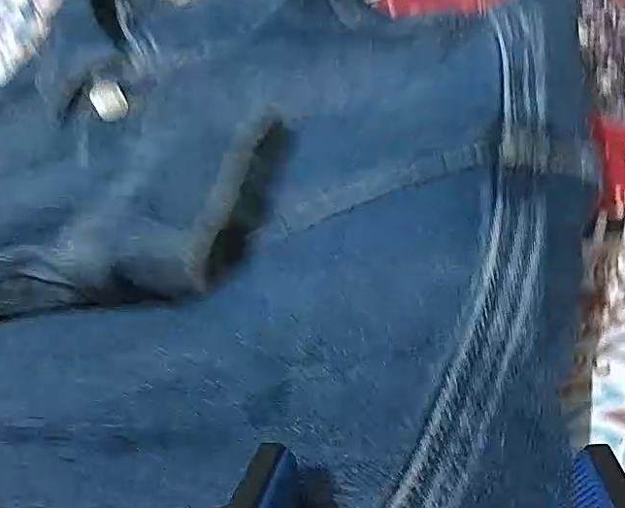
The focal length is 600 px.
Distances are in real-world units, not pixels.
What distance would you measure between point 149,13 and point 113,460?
0.279 m

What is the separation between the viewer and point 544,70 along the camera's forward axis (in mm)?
166

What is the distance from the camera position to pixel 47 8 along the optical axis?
0.579 metres

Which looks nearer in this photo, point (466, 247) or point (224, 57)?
point (466, 247)

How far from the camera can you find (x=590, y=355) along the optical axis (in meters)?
0.147

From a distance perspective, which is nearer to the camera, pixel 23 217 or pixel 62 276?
pixel 62 276

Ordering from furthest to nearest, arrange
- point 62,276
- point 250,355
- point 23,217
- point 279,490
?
point 23,217 → point 62,276 → point 250,355 → point 279,490

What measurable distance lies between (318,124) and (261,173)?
31 millimetres

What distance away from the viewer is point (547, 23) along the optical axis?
0.583 ft

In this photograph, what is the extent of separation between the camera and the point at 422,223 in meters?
0.153

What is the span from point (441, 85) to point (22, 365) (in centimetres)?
16.0

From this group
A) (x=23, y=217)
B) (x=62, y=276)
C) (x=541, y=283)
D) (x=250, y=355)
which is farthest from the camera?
(x=23, y=217)

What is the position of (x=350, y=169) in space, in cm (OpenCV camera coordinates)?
(1.1, -2.6, 18.5)

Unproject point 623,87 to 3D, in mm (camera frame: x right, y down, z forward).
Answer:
(119, -69, 207)

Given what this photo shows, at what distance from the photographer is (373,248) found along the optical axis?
157 mm

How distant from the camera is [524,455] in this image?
0.116m

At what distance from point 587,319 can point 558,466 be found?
0.172 feet

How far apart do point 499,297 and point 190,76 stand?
214mm

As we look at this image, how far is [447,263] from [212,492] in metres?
0.080

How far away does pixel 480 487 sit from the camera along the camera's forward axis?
4.40 inches

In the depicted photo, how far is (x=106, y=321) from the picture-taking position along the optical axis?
17.2 cm

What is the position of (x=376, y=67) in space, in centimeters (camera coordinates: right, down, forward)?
(2.5, -8.0, 24.7)

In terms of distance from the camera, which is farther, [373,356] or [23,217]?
[23,217]
